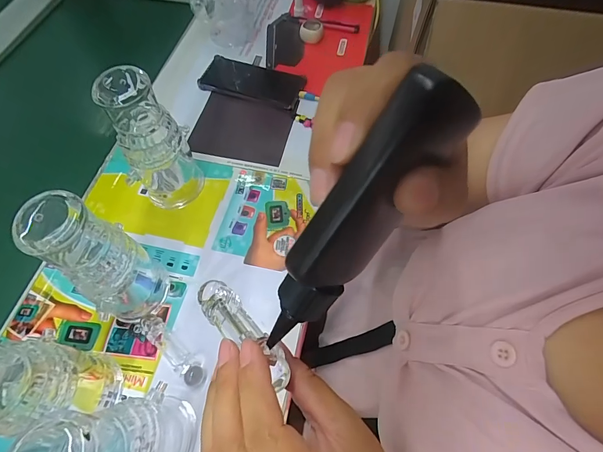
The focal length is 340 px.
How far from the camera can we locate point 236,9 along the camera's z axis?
22.02 inches

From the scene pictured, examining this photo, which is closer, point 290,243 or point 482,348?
point 482,348

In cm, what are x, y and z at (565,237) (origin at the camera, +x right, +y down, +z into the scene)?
(16.2, 0.7, 21.2)

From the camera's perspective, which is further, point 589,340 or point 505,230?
point 505,230

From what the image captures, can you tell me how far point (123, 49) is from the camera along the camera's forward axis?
0.68 meters

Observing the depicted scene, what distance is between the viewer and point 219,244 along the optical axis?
439 mm

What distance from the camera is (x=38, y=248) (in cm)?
25.5

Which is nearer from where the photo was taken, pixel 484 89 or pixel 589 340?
pixel 589 340

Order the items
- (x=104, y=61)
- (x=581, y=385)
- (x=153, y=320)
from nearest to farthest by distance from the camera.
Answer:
(x=581, y=385)
(x=153, y=320)
(x=104, y=61)

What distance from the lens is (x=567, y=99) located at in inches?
10.24

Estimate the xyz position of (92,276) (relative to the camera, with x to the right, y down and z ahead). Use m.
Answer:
(-0.181, 0.044, 0.298)

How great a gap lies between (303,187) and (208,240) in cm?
14.7

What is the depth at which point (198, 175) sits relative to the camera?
49.0 cm

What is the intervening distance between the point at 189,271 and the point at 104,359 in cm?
12.8

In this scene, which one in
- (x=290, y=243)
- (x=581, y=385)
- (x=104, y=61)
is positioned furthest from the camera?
(x=104, y=61)

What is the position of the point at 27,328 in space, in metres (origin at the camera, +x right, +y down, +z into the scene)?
(-0.310, 0.116, 0.390)

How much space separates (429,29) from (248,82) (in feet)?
1.27

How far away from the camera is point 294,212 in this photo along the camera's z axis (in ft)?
1.51

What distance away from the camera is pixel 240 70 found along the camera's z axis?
2.162 feet

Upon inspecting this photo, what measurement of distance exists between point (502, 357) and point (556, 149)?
153mm

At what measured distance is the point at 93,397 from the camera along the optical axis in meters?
0.35

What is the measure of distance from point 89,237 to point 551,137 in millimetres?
371

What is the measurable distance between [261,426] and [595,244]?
0.21 meters
